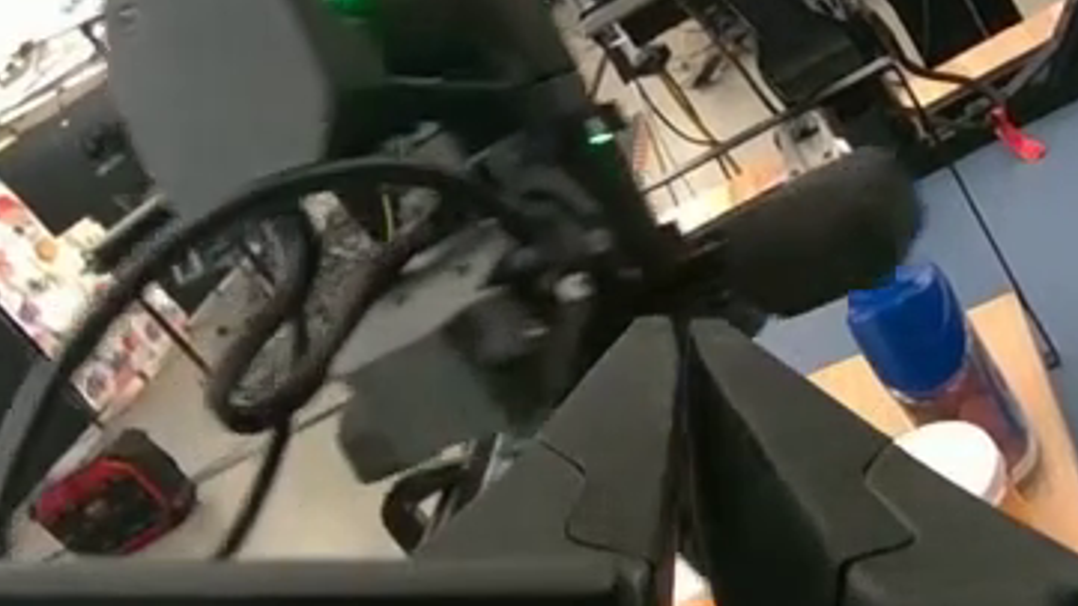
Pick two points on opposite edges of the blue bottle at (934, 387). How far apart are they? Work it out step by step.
True size: about 4.1 cm
Edges: (902, 406), (991, 356)
Size in pixels = sqrt((991 - 902)^2 + (406 - 356)^2) = 102 px
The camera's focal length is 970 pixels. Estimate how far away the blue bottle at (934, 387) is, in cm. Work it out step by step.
Depth = focal length * true size / size in pixels = 970 * 4.1 / 102 = 39.0 cm
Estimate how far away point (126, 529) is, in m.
3.426
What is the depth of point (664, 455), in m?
0.071
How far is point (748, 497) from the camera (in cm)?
7.7
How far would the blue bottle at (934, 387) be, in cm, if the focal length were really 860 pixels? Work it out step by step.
Depth = focal length * true size / size in pixels = 860 * 4.1 / 102 = 34.6 cm
